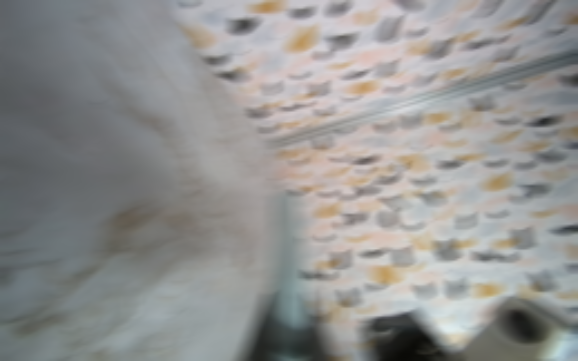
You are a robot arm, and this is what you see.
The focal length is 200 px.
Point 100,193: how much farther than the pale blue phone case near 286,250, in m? 0.105 m.
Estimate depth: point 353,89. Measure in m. 0.607 m.
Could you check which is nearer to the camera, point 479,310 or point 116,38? Point 116,38.
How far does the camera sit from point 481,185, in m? 0.616 m.
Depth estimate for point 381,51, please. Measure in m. 0.500 m.
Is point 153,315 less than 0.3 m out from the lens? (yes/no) Yes.
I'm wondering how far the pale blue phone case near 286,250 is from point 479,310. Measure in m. 0.783 m.
